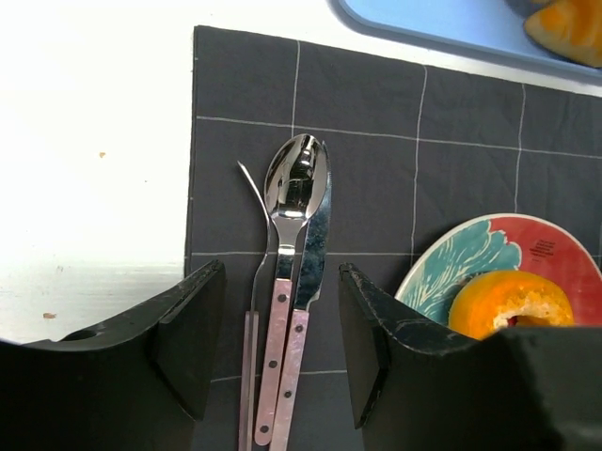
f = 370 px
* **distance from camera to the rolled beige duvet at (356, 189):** Not visible
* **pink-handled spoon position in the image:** (296, 178)
